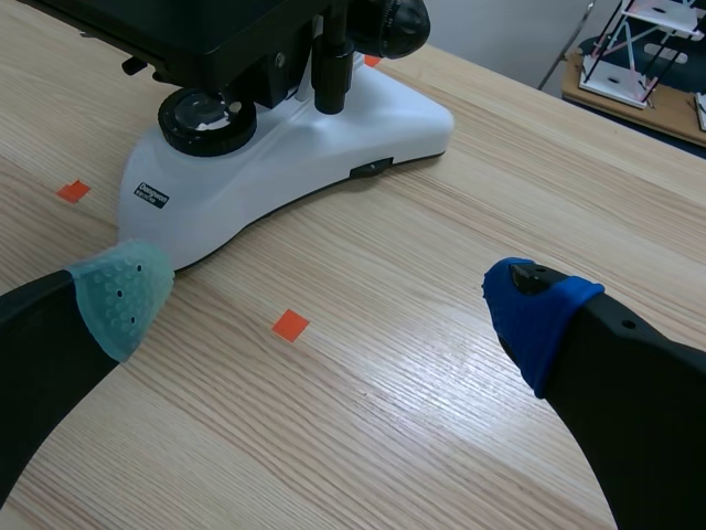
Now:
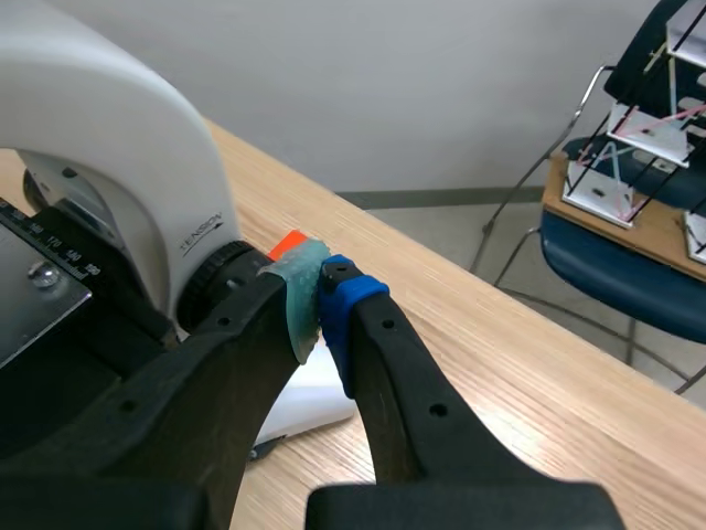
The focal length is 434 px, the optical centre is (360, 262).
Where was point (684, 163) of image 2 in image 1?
[695, 32]
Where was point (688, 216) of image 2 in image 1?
[700, 97]
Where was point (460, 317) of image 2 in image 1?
[511, 107]
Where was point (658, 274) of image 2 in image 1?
hidden
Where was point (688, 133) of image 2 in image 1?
[696, 12]
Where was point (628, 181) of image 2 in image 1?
[640, 70]
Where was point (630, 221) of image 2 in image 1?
[644, 100]
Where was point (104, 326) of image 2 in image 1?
out of view
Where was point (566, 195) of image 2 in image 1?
[583, 83]
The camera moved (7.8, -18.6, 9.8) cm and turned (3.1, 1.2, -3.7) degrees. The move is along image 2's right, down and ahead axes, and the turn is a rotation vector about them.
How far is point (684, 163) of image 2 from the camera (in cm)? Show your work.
Match in image 1: (695, 32)
Lens distortion: small
Without the rotation = (695, 32) rotated by (-3.1, -1.2, 3.7) degrees = (685, 85)
Parallax in y = 85 - 163 = -78 px
Pixels from centre = 85 - 262 = -177 px
Depth = (focal length * move down - pixels from centre * move ahead) / parallax = (434 * (-18.6) - (-177) * 9.8) / (-78) = (-8072.4 - (-1734.6)) / (-78) = -6337.8 / (-78) = 81.3 cm
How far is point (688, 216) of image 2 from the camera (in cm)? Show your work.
Match in image 1: (700, 97)
Lens distortion: too large to triangulate
Depth: about 96.8 cm
